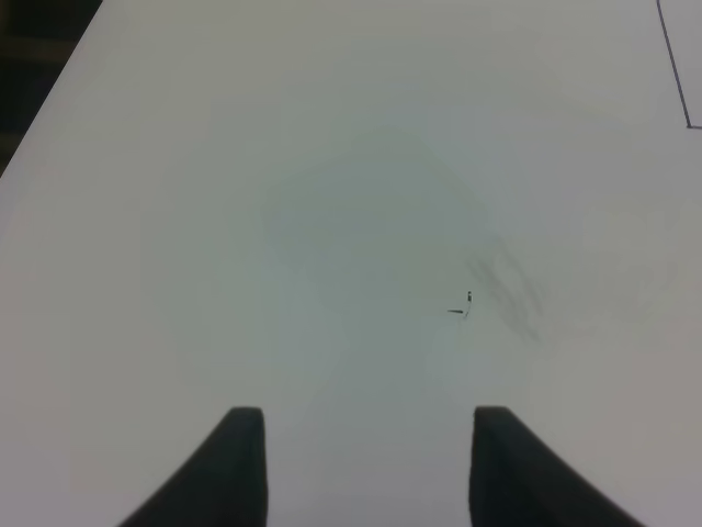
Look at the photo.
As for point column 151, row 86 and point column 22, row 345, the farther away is point column 151, row 86.
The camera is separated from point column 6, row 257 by 41.6 cm.
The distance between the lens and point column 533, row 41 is 53.4 cm.
